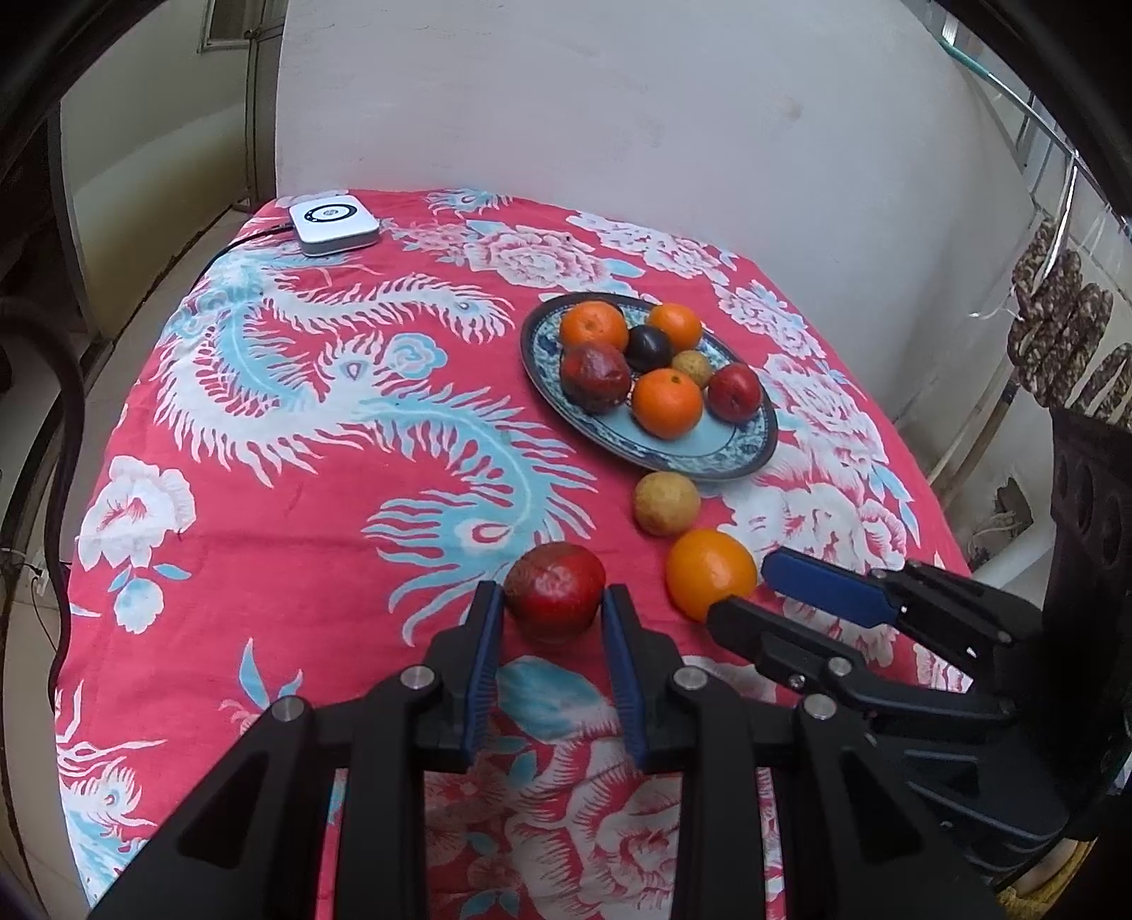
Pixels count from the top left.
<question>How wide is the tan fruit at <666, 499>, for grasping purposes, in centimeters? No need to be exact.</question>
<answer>3</answer>
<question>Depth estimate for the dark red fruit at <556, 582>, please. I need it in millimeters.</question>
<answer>115</answer>
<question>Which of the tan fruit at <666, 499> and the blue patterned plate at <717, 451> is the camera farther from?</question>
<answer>blue patterned plate</answer>
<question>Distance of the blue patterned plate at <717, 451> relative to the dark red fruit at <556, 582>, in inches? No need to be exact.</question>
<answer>5</answer>
